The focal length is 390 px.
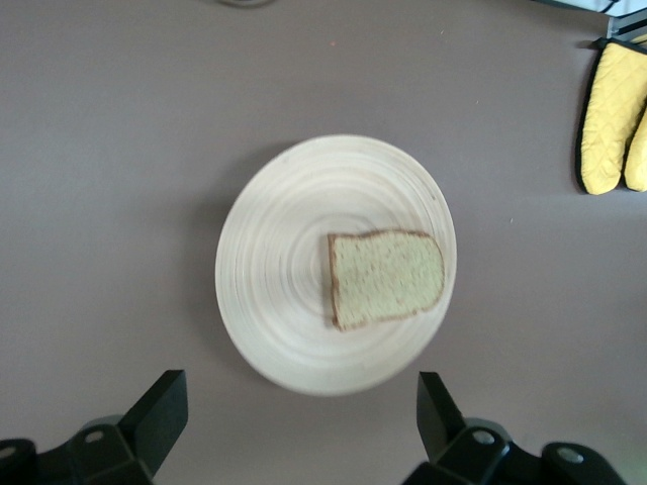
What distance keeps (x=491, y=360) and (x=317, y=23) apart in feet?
1.757

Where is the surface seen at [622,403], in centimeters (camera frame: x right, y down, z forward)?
(56.6, 30.0, 74.4)

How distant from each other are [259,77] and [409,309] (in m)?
0.326

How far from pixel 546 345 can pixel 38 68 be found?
77.0 cm

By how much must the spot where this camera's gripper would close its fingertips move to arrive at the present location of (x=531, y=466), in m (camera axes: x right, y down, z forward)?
(0.063, -0.006, -0.064)

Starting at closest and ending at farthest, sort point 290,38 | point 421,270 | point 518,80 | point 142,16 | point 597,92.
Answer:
point 142,16 → point 290,38 → point 421,270 → point 518,80 → point 597,92

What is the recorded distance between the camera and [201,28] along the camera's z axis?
0.405 meters

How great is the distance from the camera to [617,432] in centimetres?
74.9

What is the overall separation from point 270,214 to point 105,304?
0.195 metres

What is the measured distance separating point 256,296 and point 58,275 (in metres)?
0.197

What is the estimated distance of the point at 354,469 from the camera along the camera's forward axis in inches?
21.34

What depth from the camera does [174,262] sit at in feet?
1.395

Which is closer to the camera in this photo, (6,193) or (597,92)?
(6,193)

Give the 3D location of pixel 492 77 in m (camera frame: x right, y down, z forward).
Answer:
(0.232, -0.237, 0.544)

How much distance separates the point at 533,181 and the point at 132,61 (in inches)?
21.86

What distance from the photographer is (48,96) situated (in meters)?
0.365

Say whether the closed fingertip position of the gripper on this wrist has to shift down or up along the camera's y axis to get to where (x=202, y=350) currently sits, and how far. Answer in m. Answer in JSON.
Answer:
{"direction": "down", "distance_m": 0.056}

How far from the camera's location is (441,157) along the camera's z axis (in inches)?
20.93

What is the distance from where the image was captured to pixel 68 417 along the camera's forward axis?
0.403 m

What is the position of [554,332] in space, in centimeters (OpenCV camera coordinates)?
(38.2, 14.5, 65.3)

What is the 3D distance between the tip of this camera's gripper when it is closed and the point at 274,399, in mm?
354

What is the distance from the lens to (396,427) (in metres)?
0.560

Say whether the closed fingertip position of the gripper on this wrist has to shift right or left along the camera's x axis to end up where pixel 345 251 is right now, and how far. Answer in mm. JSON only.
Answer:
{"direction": "right", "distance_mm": 32}

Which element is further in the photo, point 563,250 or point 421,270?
point 563,250

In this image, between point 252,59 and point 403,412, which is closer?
point 252,59

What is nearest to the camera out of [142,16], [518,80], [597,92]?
[142,16]

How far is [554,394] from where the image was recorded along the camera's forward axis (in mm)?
671
